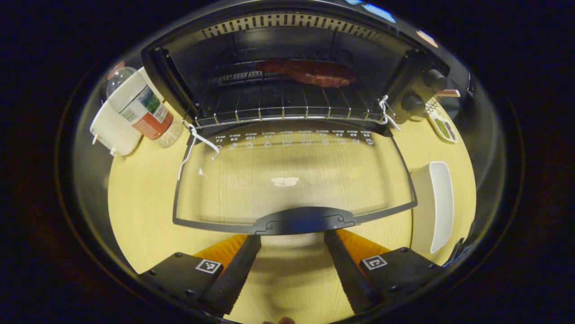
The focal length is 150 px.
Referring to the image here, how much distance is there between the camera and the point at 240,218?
0.163m

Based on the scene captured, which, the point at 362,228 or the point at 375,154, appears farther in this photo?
the point at 375,154

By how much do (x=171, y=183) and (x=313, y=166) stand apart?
0.777 feet

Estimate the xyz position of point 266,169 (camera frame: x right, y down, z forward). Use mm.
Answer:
(-29, 7, 191)

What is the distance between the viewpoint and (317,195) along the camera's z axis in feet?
0.579

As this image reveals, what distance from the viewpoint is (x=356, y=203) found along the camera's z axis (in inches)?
6.73

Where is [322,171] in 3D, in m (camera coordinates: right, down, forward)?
(0.046, 0.009, 0.190)

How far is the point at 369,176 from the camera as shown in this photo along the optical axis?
186 millimetres

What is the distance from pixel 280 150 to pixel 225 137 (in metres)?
0.096

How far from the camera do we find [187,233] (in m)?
0.154

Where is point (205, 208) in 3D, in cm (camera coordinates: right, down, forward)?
(-11.4, 6.8, 16.7)

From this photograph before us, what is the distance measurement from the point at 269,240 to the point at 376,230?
0.152 m

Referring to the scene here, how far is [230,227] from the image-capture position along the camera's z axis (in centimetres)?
13.4

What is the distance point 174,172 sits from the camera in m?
0.192

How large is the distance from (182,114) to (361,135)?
278 mm

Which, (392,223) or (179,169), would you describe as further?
(179,169)

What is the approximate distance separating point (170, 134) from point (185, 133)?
0.037 metres

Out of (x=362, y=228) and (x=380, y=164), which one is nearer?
(x=362, y=228)

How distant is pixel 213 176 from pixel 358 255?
20.3cm

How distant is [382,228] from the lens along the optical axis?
0.159 meters

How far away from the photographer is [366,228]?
16.0 cm
